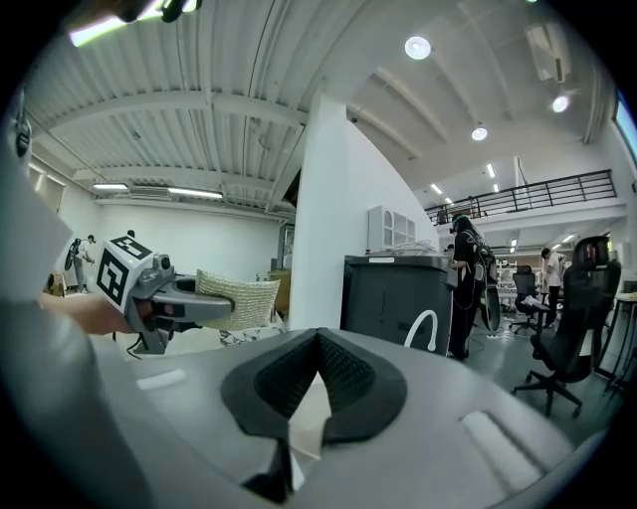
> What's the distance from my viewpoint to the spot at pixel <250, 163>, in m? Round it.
around 2.0 meters
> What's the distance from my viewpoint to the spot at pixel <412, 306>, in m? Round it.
around 0.5 meters
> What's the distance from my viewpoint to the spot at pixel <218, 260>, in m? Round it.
around 3.2 meters
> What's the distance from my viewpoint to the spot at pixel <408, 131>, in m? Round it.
around 3.5 meters
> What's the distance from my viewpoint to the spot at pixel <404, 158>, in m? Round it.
around 4.5 meters
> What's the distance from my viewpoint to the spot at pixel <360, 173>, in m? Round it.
around 2.0 meters
